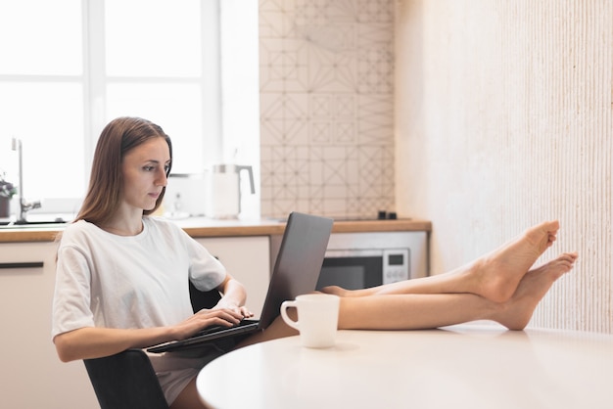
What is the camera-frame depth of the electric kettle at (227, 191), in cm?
309.8
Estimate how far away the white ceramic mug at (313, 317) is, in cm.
119.4
